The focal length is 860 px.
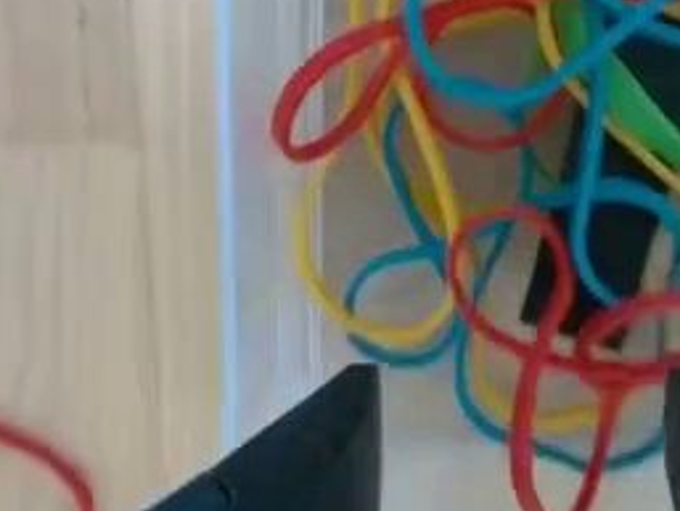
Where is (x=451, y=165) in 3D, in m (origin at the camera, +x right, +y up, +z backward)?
(0.021, 0.016, -0.156)

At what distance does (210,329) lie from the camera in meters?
0.176

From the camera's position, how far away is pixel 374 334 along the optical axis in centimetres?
17.2

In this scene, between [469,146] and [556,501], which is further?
[556,501]

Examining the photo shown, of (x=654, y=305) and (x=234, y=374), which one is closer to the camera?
(x=654, y=305)

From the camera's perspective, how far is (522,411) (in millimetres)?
168

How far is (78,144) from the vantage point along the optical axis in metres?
0.167

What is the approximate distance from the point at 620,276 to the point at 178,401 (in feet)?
0.304

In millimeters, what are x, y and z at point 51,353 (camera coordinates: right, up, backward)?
(-58, -20, -179)

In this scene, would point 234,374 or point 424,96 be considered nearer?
point 424,96

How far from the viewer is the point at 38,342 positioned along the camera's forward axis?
17.8cm

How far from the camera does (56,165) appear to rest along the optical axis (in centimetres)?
16.8

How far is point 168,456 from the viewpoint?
0.184 m

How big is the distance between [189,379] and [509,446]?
6.8 cm

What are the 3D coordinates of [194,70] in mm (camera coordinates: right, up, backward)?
(-27, 34, -162)

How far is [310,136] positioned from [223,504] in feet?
0.338

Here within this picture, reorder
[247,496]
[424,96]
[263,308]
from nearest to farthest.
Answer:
[247,496]
[424,96]
[263,308]

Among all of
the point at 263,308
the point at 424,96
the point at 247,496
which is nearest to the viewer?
the point at 247,496

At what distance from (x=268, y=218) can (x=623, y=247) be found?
0.068m

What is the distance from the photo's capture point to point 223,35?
6.31 inches

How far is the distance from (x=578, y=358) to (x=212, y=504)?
105 millimetres

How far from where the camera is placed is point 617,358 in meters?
0.162

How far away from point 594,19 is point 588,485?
10.0 centimetres
